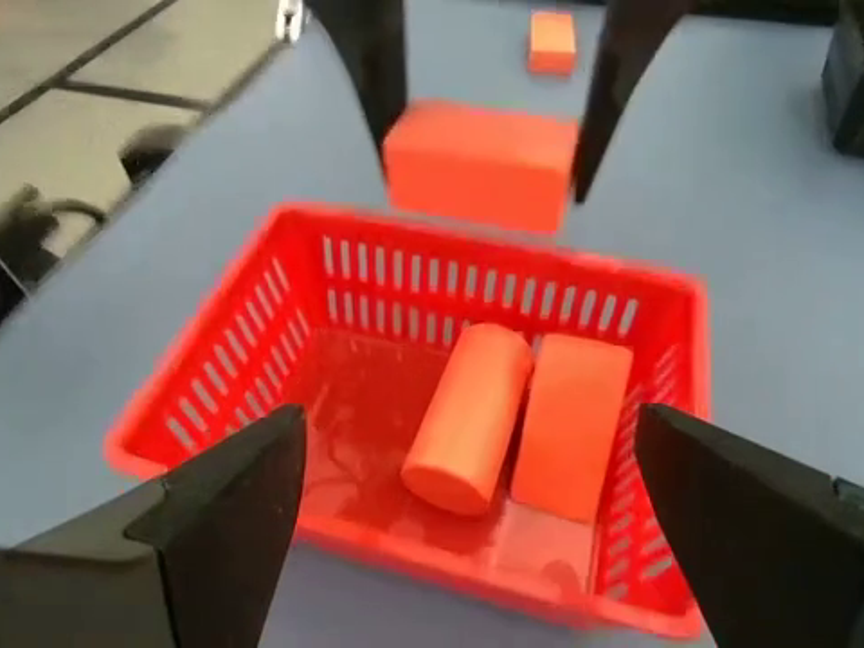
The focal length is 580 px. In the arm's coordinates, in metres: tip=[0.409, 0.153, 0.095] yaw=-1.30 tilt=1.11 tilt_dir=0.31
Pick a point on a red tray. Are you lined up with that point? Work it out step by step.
Red tray: at (323, 332)
Where the gripper would land, going straight down: (468, 586)
Offset right in the image ≈ -0.054 m
Offset up in the image ≈ 0.101 m
Image right, in the arm's axes = (cos(yaw), sin(yaw)) = (cos(-1.30), sin(-1.30)) = (0.267, -0.964)
Image up, in the arm's axes = (-sin(yaw), cos(yaw)) = (0.964, 0.267)
Move = offset right × image right + offset up × image up = -0.054 × (0.267, -0.964) + 0.101 × (0.964, 0.267) = (0.083, 0.079) m
Target = tip + move = (0.409, 0.153) + (0.083, 0.079) = (0.492, 0.232) m
Length of the move = √(0.083² + 0.079²) = 0.115 m
Lined up (within 0.02 m)? 0.115 ≥ 0.02, so no
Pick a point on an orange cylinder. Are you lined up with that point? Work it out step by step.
Orange cylinder: at (450, 474)
Where the gripper would land, going straight down: (468, 586)
Offset right in the image ≈ -0.004 m
Offset up in the image ≈ 0.024 m
Image right, in the arm's axes = (cos(yaw), sin(yaw)) = (cos(-1.30), sin(-1.30)) = (0.267, -0.964)
Image up, in the arm's axes = (-sin(yaw), cos(yaw)) = (0.964, 0.267)
Move = offset right × image right + offset up × image up = -0.004 × (0.267, -0.964) + 0.024 × (0.964, 0.267) = (0.022, 0.010) m
Target = tip + move = (0.409, 0.153) + (0.022, 0.010) = (0.431, 0.163) m
Length of the move = √(0.022² + 0.010²) = 0.024 m
Lined up (within 0.02 m)? 0.024 ≥ 0.02, so no
